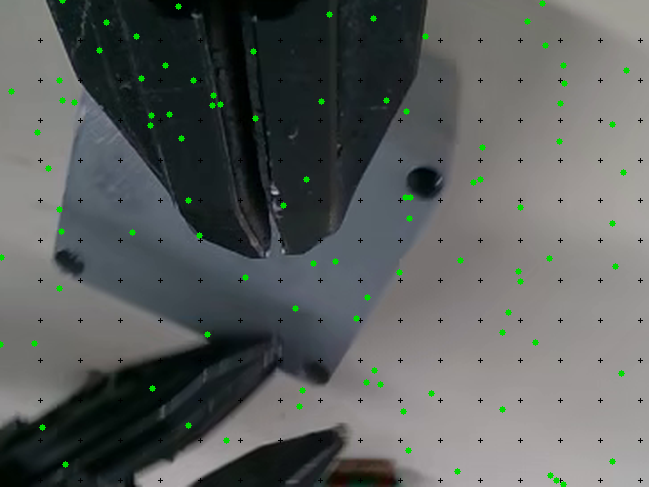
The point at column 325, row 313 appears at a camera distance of 163 millimeters.
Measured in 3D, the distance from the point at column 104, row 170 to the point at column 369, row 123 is 96 millimeters.
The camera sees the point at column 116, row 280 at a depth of 170 millimeters.
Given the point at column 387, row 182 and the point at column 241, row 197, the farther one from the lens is the point at column 387, row 182.
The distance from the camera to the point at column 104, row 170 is 151 millimeters.
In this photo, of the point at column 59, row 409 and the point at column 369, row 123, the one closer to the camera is the point at column 369, row 123.
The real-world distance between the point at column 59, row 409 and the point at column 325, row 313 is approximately 70 millimeters.
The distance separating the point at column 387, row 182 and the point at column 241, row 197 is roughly 73 millimeters.
